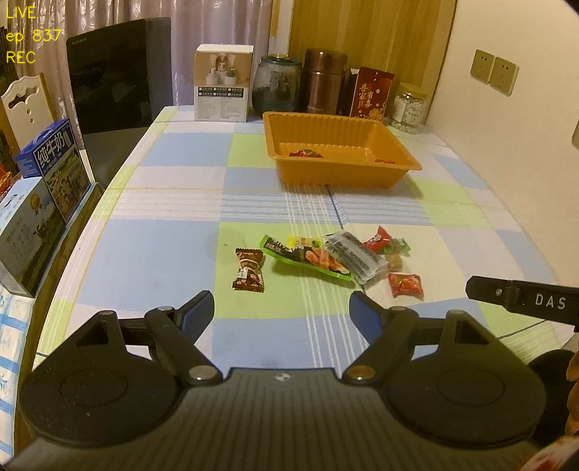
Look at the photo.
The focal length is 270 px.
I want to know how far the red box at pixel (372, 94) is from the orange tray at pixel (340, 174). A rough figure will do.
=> 368 millimetres
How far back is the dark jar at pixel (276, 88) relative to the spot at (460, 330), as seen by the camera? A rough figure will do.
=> 517 millimetres
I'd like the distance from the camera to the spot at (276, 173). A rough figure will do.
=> 475 millimetres
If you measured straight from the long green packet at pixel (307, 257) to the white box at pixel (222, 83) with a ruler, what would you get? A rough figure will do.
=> 477 millimetres
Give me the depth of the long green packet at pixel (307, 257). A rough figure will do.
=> 299 millimetres
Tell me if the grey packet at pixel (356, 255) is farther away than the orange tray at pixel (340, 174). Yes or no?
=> no
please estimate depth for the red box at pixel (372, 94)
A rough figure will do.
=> 636 millimetres
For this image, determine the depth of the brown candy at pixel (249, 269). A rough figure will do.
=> 300 millimetres
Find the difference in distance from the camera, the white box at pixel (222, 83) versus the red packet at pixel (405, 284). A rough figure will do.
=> 246 millimetres
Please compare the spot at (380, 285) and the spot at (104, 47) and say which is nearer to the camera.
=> the spot at (380, 285)
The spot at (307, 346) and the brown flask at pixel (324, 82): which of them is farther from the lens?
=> the brown flask at pixel (324, 82)
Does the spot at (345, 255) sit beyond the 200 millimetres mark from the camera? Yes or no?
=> yes
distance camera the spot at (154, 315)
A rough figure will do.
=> 88 millimetres
